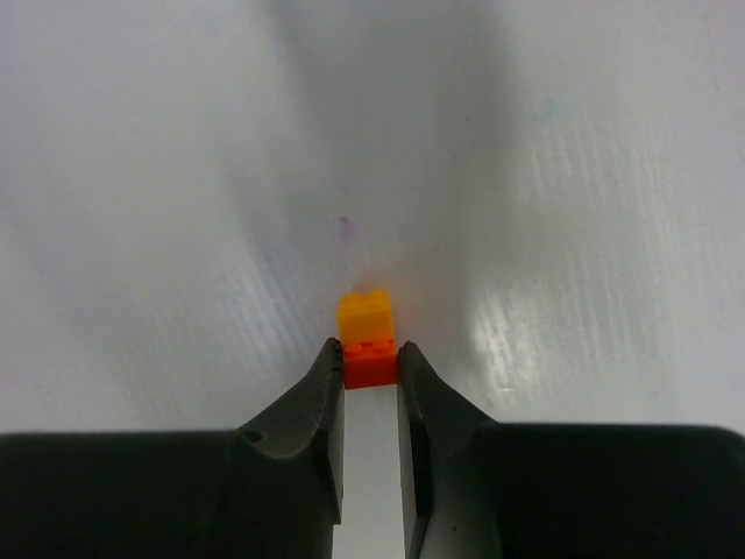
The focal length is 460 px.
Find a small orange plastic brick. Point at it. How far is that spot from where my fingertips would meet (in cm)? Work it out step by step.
Where the fingertips would meet: pixel (371, 354), depth ≈ 14.9 cm
Small orange plastic brick: pixel (370, 363), depth ≈ 13.0 cm
Ahead = object depth − fingertip depth = 13.0 − 14.9 = -1.9 cm
Right of the fingertips ≈ 0.0 cm
Down from the fingertips ≈ 0.0 cm
Distance = √(ahead² + right² + down²) = √((-1.9)² + 0.0² + 0.0²) = 1.9 cm
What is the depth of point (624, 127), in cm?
13.3
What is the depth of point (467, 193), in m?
0.143
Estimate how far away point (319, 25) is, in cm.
13.5
